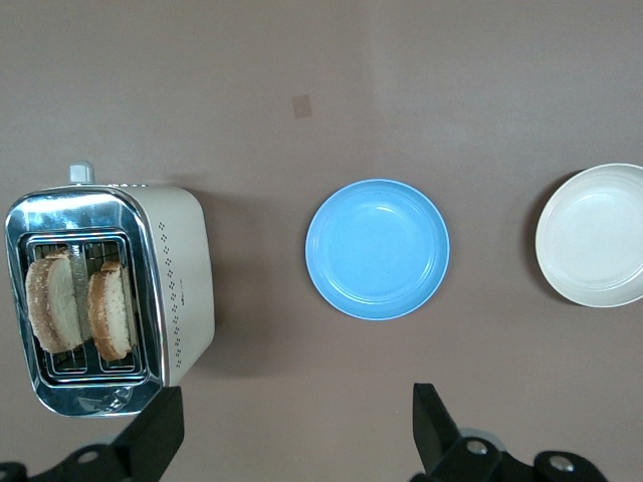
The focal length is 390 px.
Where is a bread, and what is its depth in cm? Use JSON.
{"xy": [52, 306], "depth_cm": 36.3}
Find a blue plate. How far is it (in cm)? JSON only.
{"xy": [378, 236], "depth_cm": 55.2}
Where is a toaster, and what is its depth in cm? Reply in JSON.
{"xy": [148, 228], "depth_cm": 39.4}
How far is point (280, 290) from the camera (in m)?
0.578
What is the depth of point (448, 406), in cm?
59.5
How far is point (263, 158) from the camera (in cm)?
55.1
